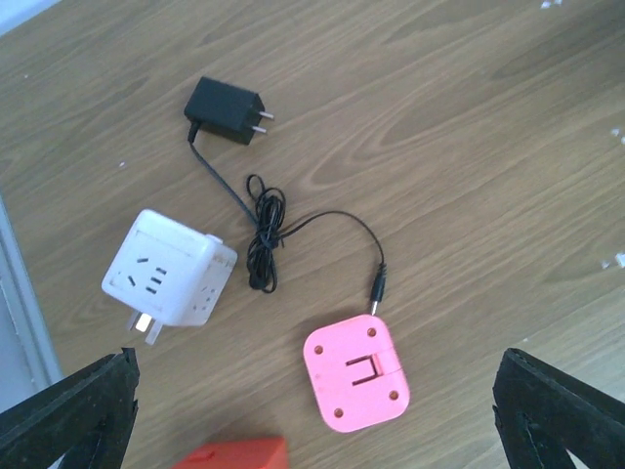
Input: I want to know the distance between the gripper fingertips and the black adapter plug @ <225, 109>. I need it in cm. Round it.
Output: 24 cm from the fingertips.
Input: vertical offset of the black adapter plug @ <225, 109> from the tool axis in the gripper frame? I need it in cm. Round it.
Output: It's 4 cm up in the gripper's frame.
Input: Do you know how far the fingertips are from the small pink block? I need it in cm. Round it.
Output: 16 cm in a straight line.
